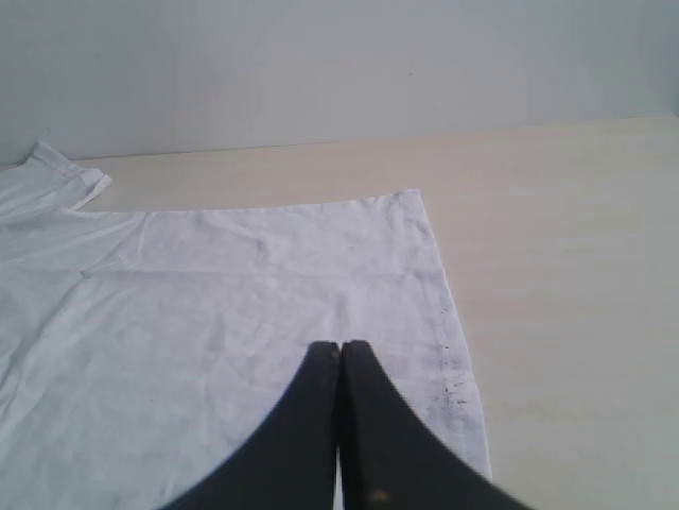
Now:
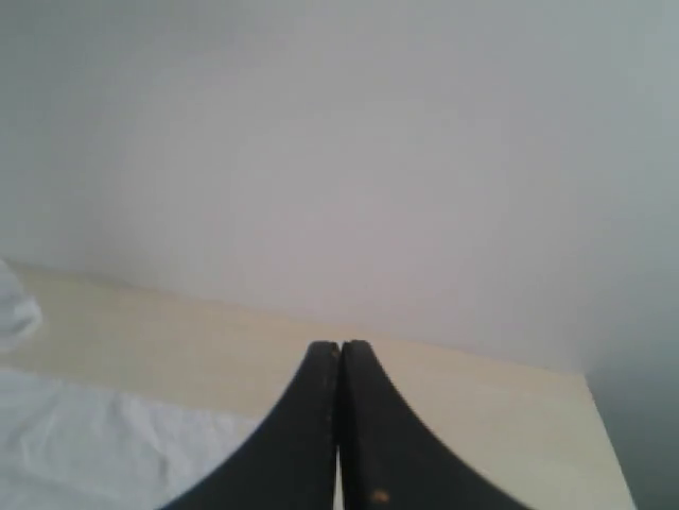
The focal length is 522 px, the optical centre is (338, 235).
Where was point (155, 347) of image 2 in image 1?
[225, 181]
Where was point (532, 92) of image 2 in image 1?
out of view
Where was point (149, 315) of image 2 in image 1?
[212, 165]
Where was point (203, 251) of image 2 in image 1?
[242, 79]
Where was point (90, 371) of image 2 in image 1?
[169, 205]
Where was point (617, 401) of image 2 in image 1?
out of view
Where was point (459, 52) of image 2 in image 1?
out of view
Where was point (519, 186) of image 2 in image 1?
out of view
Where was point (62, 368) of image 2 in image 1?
[142, 209]
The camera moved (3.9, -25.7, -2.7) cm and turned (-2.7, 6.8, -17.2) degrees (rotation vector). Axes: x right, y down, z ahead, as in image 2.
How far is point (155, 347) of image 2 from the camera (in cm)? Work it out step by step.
In image 1: (225, 181)
Lens distortion: small
Corrected for the turn = (225, 181) rotated by (2.7, -6.8, 17.2) degrees = (184, 112)
Shift in y = 112 - 347 = -235 px
Pixels from centre = 112 - 235 = -123 px
Depth = (focal length * move down - pixels from centre * move ahead) / shift = (522 * (-25.7) - (-123) * (-2.7)) / (-235) = (-13415.4 - 332.1) / (-235) = -13747.5 / (-235) = 58.5 cm
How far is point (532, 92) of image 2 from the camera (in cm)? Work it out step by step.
In image 1: out of view, so can't triangulate
Depth by eye ~ 46.0 cm
